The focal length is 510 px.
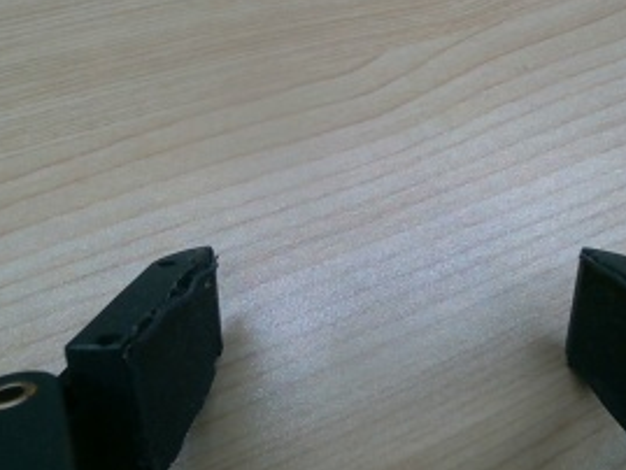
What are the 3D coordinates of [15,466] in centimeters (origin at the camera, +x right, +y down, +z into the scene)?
(-2.9, 2.3, 5.1)

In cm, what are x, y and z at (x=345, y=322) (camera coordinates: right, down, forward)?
(0.7, 1.8, 10.5)

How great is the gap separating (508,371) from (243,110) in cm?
9.3

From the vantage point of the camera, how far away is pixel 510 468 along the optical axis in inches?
3.49

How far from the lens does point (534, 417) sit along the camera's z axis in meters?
0.093

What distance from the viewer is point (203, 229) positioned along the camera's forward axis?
0.119 meters

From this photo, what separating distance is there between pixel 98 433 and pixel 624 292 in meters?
0.076

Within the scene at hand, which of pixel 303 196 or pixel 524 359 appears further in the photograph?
pixel 303 196

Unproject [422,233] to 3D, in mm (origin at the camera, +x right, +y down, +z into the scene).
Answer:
(25, 0, 115)

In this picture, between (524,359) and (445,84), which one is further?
(445,84)

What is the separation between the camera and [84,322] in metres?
0.108

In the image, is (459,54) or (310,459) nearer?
(310,459)

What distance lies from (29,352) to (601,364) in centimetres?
10.8

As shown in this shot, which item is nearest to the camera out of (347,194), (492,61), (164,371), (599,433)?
(164,371)

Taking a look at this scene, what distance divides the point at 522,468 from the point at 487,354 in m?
0.022

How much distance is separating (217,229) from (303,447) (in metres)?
0.052

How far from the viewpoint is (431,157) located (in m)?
0.126

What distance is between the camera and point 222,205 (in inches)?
4.80

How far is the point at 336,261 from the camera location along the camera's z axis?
0.112 metres

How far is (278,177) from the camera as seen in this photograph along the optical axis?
12.5 cm

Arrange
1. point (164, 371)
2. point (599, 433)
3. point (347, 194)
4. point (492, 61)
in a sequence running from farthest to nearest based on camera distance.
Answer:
point (492, 61)
point (347, 194)
point (599, 433)
point (164, 371)

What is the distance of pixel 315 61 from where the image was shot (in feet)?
0.480

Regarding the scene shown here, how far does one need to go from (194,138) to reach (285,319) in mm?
57
